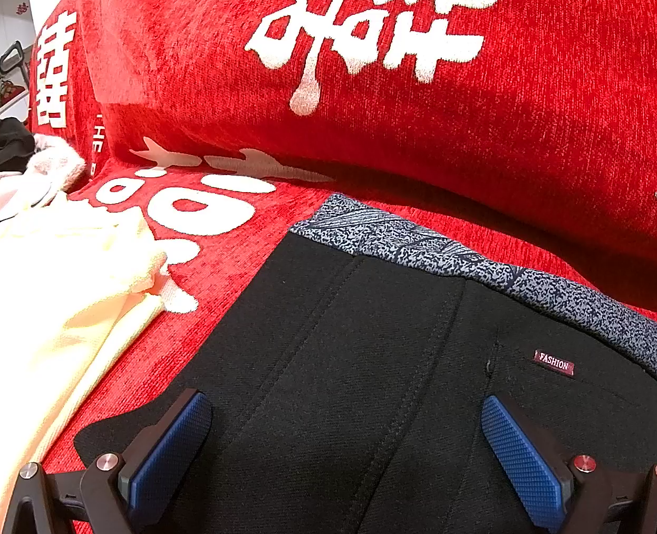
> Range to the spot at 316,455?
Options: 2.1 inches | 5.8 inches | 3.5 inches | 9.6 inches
3.5 inches
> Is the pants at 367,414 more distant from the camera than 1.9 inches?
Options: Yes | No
Yes
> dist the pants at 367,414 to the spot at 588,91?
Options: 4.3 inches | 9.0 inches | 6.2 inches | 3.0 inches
9.0 inches
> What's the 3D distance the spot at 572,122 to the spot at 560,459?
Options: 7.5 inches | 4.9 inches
7.5 inches
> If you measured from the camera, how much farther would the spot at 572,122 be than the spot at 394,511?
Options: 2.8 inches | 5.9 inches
2.8 inches
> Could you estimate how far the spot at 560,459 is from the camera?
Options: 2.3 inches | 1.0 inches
2.3 inches
